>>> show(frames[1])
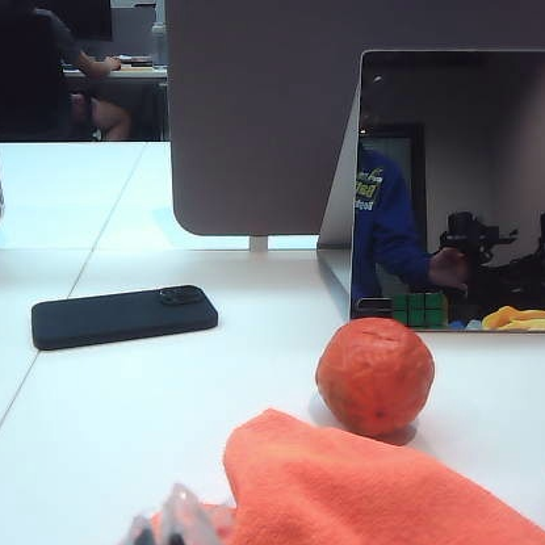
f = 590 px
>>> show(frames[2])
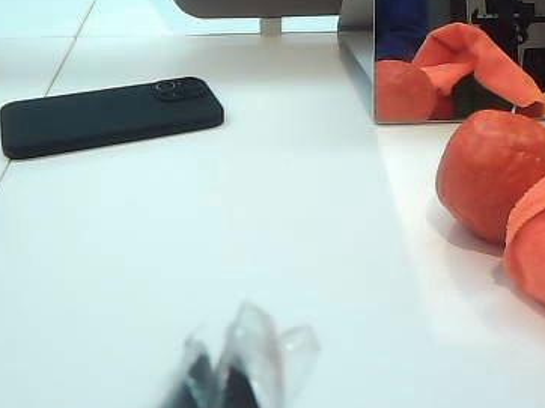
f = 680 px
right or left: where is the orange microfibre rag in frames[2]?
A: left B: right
B
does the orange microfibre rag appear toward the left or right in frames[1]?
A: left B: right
B
